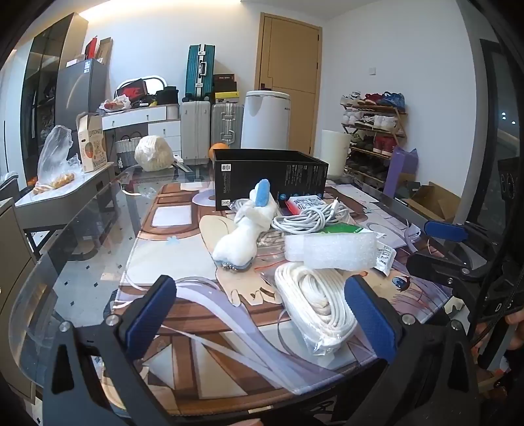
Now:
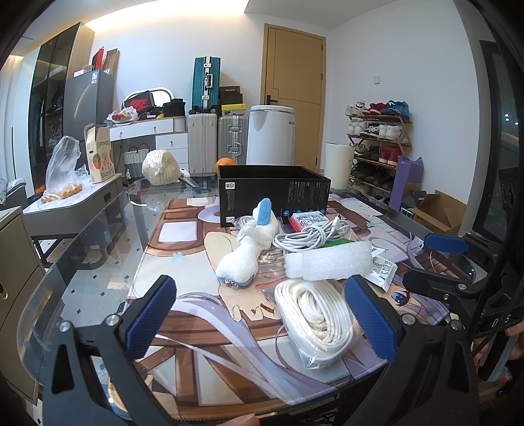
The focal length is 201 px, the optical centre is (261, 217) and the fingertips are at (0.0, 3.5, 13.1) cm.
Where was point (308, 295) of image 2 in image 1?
[310, 277]
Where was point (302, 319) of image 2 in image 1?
[305, 302]
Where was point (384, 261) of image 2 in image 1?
[383, 246]
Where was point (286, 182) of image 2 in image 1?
[284, 164]
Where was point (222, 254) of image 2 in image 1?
[218, 237]
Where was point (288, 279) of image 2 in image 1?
[288, 262]
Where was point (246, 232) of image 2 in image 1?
[245, 212]
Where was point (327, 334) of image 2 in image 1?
[332, 318]
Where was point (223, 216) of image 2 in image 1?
[218, 199]
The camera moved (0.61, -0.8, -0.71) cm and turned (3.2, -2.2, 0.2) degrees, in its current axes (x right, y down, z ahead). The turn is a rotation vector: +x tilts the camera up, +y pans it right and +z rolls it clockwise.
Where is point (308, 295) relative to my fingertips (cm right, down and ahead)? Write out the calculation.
Match in image 1: (310, 277)
Lens distortion: small
Without the rotation = (310, 277) rotated by (-3.2, 2.2, -0.2) degrees = (319, 290)
Parallax in x = 319 - 308 = 11 px
Pixels from centre = 319 - 261 = 58 px
Depth = (focal length * move right - pixels from centre * move ahead) / parallax = (201 * 0.61 - 58 * (-0.71)) / 11 = (122.61 - (-41.18)) / 11 = 163.79 / 11 = 14.9 cm
Right of the camera ~ 3.8 cm
Down from the camera ~ 6.2 cm
From the fingertips = (right, down, depth) - fingertips = (3.8, 6.2, 14.9) - (0.0, 3.5, 13.1) = (3.8, 2.7, 1.8) cm
Would closing now pinch that exact spot? no
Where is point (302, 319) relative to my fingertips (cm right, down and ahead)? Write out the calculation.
Match in image 1: (305, 302)
Lens distortion: significant, but it mostly cancels in the depth
Without the rotation = (305, 302) rotated by (-3.2, 2.2, -0.2) degrees = (315, 316)
Parallax in x = 315 - 302 = 13 px
Pixels from centre = 315 - 261 = 54 px
Depth = (focal length * move right - pixels from centre * move ahead) / parallax = (201 * 0.61 - 54 * (-0.71)) / 13 = (122.61 - (-38.34)) / 13 = 160.95 / 13 = 12.4 cm
Right of the camera ~ 2.8 cm
Down from the camera ~ 7.0 cm
From the fingertips = (right, down, depth) - fingertips = (2.8, 7.0, 12.4) - (0.0, 3.5, 13.1) = (2.8, 3.5, -0.7) cm
Would closing now pinch that exact spot? no
